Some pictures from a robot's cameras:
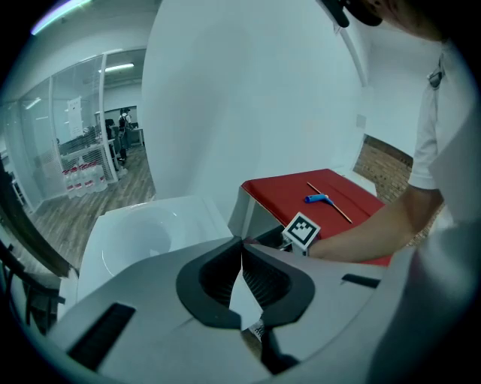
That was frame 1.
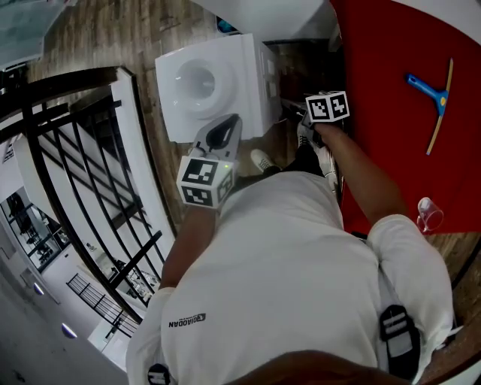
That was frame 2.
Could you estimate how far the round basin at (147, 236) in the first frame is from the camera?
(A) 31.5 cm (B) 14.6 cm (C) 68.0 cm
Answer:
B
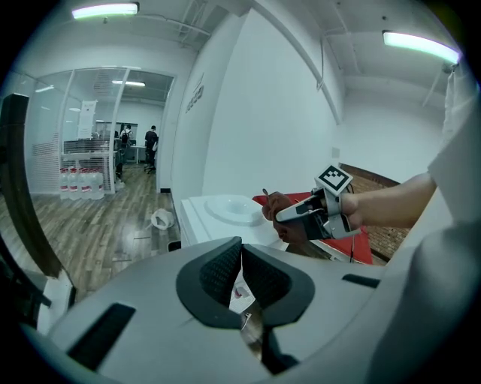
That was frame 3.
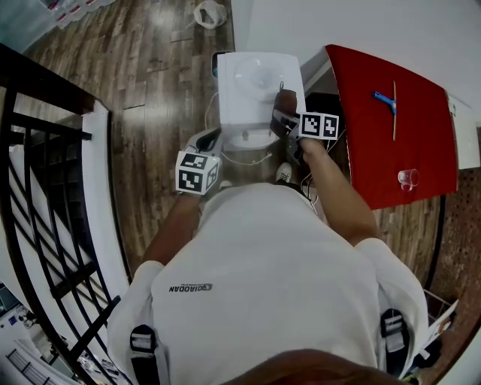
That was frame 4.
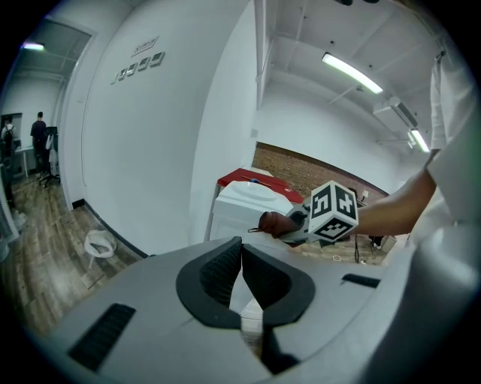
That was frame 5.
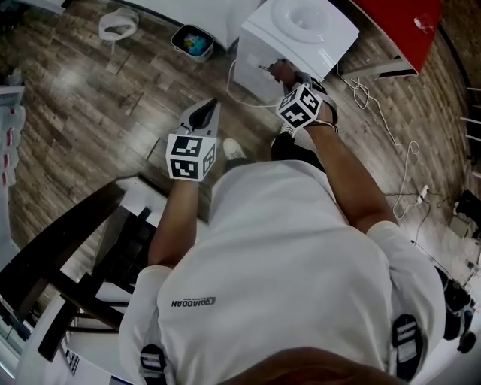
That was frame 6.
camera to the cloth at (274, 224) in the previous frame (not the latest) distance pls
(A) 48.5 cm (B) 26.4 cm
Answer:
B
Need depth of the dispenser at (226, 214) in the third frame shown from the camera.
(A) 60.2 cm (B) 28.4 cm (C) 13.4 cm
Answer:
B
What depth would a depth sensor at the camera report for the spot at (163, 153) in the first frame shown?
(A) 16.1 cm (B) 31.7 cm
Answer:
B
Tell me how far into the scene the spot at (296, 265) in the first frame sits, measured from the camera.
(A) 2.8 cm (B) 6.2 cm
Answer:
B
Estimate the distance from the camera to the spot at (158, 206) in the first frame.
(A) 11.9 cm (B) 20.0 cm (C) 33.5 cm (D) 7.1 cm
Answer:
B
